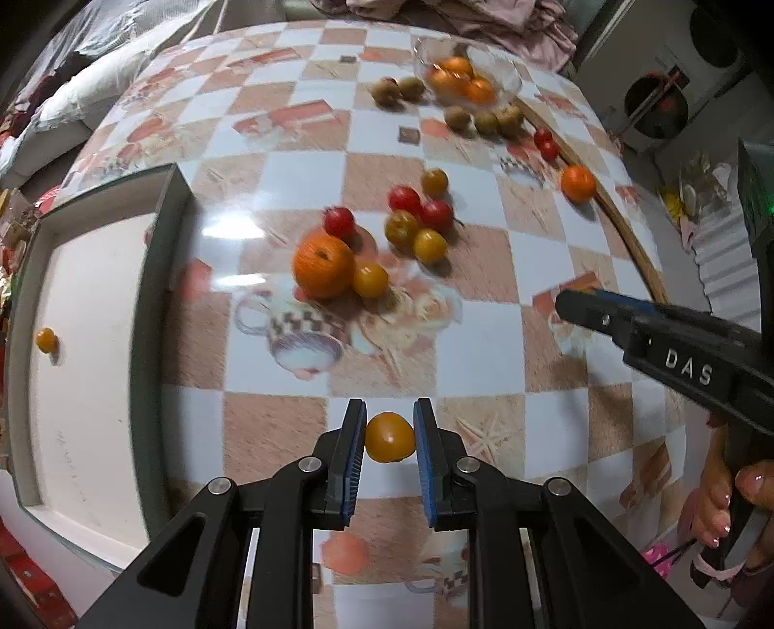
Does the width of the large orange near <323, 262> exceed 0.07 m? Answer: No.
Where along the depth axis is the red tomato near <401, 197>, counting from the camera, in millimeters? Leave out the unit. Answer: 188
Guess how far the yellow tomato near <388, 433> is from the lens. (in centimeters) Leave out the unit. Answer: 11.5
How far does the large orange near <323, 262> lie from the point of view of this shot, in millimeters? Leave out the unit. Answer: 157
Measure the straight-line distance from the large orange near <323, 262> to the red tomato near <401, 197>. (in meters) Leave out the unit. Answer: 0.076
